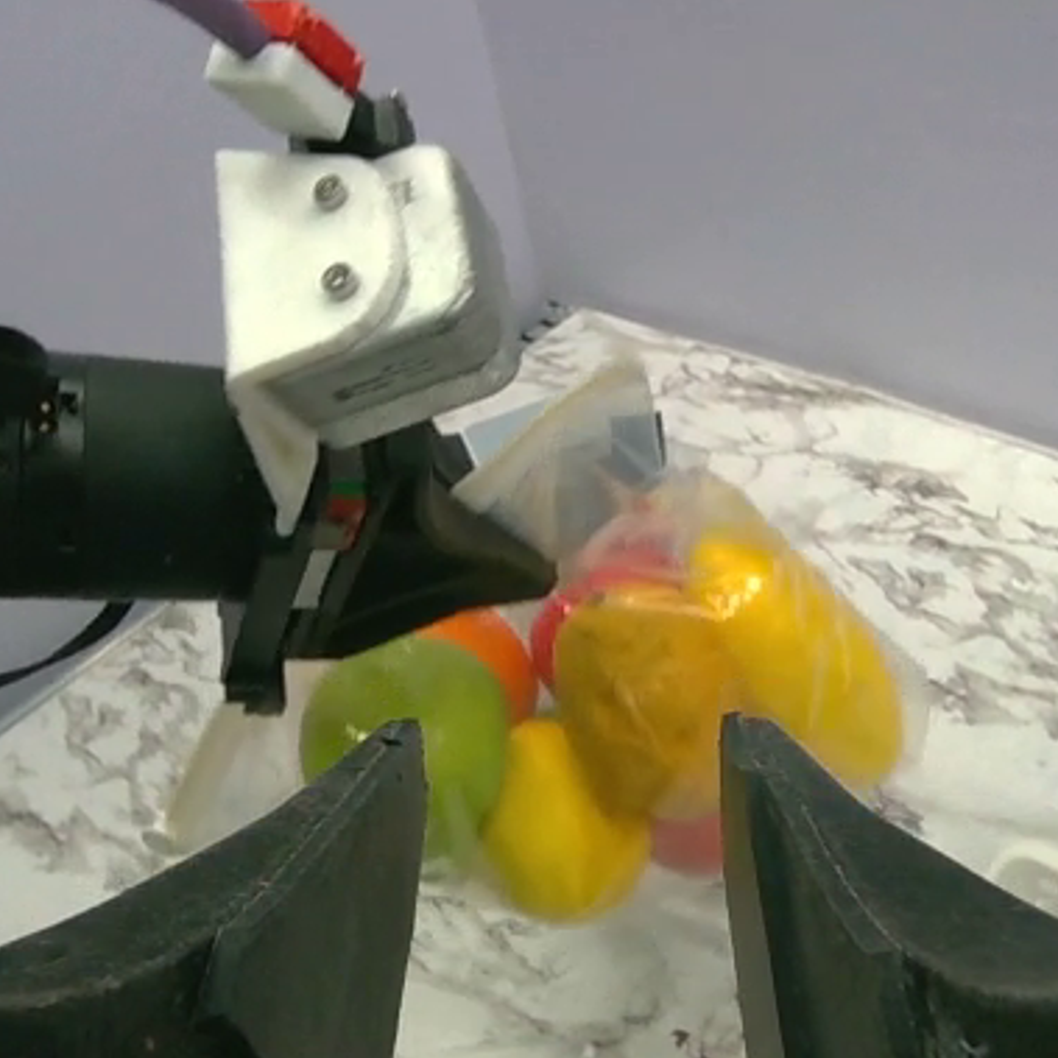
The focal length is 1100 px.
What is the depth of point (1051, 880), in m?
0.482
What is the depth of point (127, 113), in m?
0.726
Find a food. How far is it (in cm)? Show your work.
Location: (565, 858)
Opposite edges: (494, 878), (591, 794)
Size in the image = sqrt((591 - 494)^2 + (878 - 794)^2) = 128 px
Actual size ≈ 4.4 cm
Distance = focal length * actual size / size in the image = 1100 * 4.4 / 128 = 37.8 cm
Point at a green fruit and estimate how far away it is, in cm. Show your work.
Location: (428, 679)
Opposite edges: (323, 674), (499, 788)
Size in the image = sqrt((499 - 323)^2 + (788 - 674)^2) = 210 px
Actual size ≈ 6.9 cm
Distance = focal length * actual size / size in the image = 1100 * 6.9 / 210 = 36.1 cm
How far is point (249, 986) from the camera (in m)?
0.079
